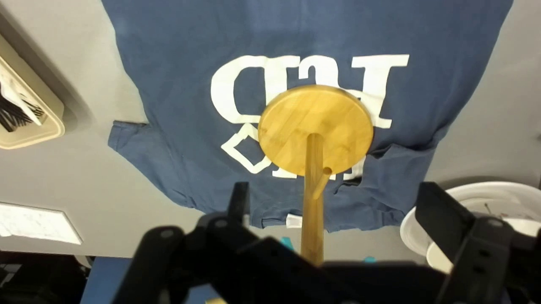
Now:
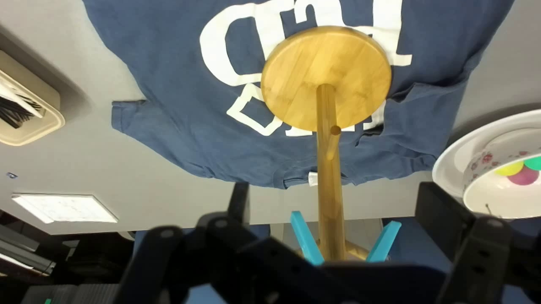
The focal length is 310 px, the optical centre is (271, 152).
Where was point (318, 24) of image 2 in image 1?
[317, 83]
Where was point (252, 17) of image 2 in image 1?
[262, 68]
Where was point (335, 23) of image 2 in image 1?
[331, 84]
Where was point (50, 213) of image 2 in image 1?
[11, 225]
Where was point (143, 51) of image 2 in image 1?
[157, 80]
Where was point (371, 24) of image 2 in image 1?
[361, 90]
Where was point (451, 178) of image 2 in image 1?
[416, 236]
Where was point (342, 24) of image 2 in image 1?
[337, 86]
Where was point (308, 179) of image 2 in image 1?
[286, 221]
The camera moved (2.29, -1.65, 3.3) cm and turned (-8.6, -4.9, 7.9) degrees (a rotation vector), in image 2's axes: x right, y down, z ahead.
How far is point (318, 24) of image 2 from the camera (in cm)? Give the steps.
Same point in image 1: (317, 83)
Lens distortion: small
Without the rotation = (317, 83) rotated by (8.6, 4.9, -7.9) degrees = (333, 23)
Shift in x = 333 − 318 = 15 px
Pixels from centre = 333 − 271 = 62 px
Depth = (focal length × move right − pixels from centre × move ahead) ÷ shift = (310 × 2.29 − 62 × 3.3) ÷ 15 = (709.9 − 204.6) ÷ 15 = 505.3 ÷ 15 = 33.7 cm
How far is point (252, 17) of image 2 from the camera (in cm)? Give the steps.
Same point in image 1: (262, 68)
Lens distortion: small
Without the rotation = (262, 68) rotated by (8.6, 4.9, -7.9) degrees = (273, 16)
Shift in x = 273 − 252 = 21 px
Pixels from centre = 273 − 271 = 2 px
Depth = (focal length × move right − pixels from centre × move ahead) ÷ shift = (310 × 2.29 − 2 × 3.3) ÷ 21 = (709.9 − 6.6) ÷ 21 = 703.3 ÷ 21 = 33.5 cm
